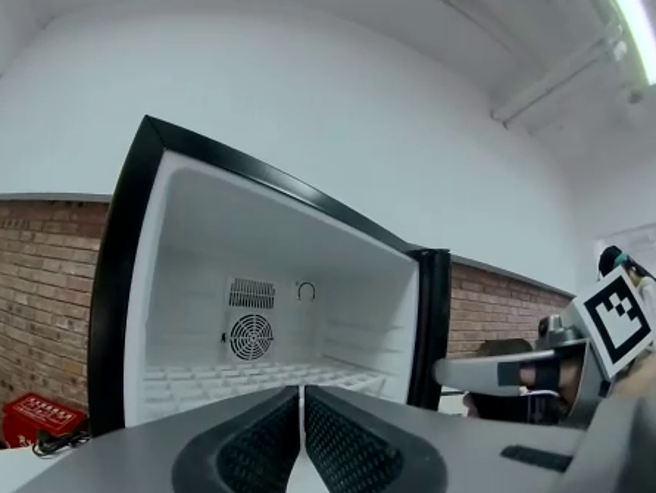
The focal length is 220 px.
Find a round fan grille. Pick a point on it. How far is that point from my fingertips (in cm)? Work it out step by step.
Where the fingertips would meet: at (316, 382), depth ≈ 11.0 cm
Round fan grille: at (253, 336), depth ≈ 37.1 cm
Forward = object depth - fingertip depth = 37.1 - 11.0 = 26.1 cm
Right of the fingertips ≈ -9.0 cm
Down from the fingertips ≈ 4.2 cm
Straight-line distance = √(forward² + right² + down²) = √(26.1² + (-9.0)² + 4.2²) = 27.9 cm
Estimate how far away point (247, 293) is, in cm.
37.8
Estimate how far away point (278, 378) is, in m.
0.298
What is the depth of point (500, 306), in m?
1.195
